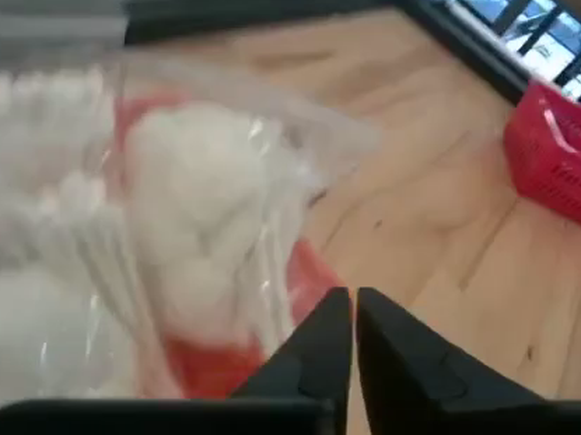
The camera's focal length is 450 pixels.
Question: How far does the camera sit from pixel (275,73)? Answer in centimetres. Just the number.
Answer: 34

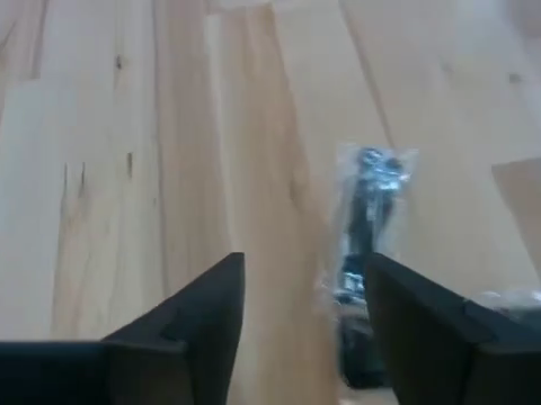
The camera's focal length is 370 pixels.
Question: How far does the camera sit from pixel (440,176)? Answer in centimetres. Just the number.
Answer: 18

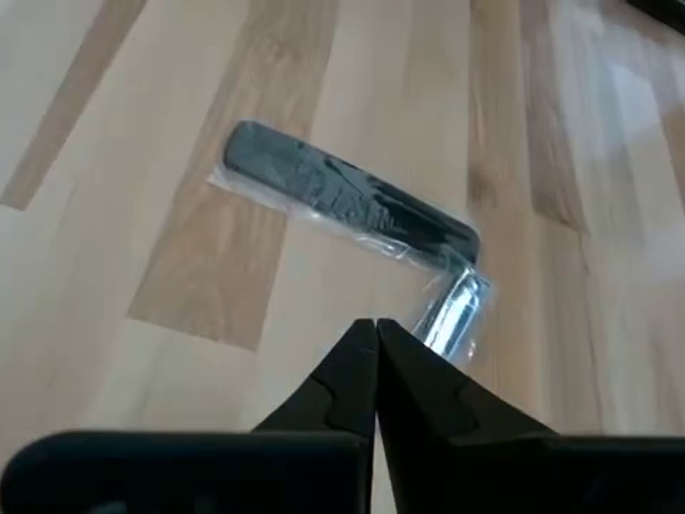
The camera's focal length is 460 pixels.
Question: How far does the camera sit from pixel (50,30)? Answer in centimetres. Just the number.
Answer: 19

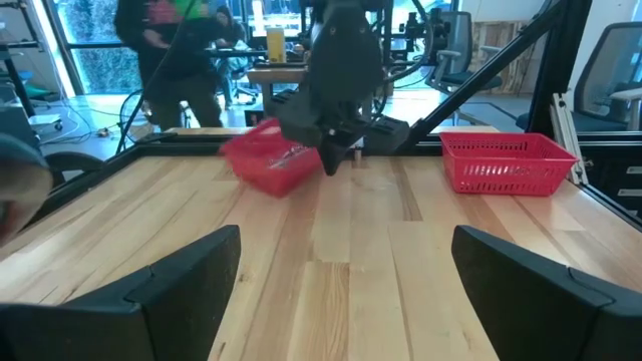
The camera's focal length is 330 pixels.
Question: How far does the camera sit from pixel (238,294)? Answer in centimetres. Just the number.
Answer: 29

